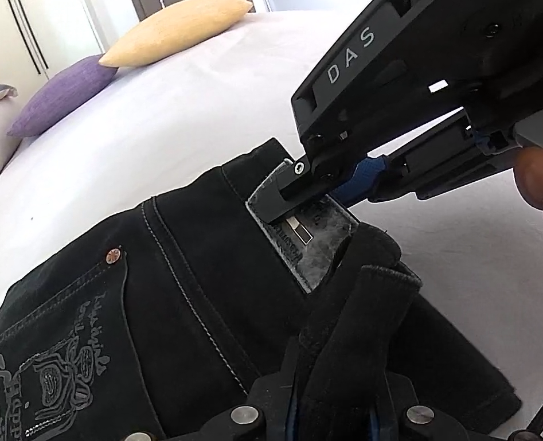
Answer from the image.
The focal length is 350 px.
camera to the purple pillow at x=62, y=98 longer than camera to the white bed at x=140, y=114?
yep
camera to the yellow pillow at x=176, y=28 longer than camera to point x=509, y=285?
yep
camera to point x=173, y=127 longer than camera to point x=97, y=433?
yep
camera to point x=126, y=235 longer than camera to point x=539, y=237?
yep
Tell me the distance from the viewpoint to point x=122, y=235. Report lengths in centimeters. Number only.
25.0
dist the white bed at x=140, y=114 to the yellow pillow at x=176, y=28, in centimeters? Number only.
46.5
